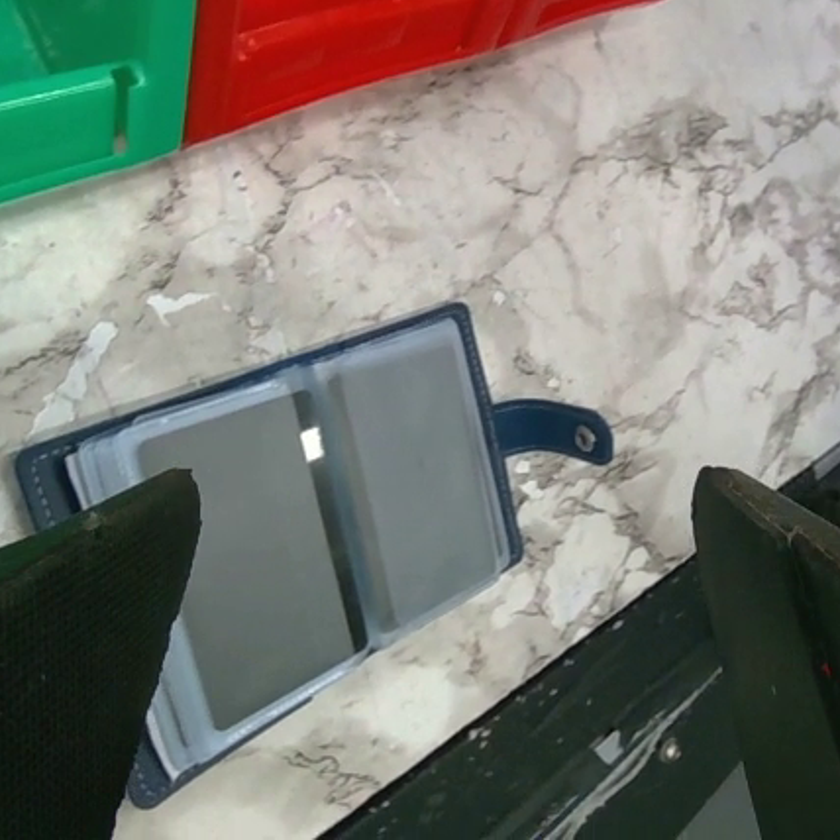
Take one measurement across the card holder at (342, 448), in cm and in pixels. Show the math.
Physical span ≈ 9.7 cm
Edge pixels: (280, 361), (381, 646)
Span in pixels = √((381 - 280)² + (646 - 361)²) = 302 px
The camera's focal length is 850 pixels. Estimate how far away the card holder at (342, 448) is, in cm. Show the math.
Distance = focal length × physical span / span in pixels = 850 × 9.7 / 302 = 27.3 cm
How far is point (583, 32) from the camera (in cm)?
36.5
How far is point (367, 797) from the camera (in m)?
0.286
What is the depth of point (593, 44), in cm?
37.1
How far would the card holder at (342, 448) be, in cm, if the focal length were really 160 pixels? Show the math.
Distance = focal length × physical span / span in pixels = 160 × 9.7 / 302 = 5.1 cm
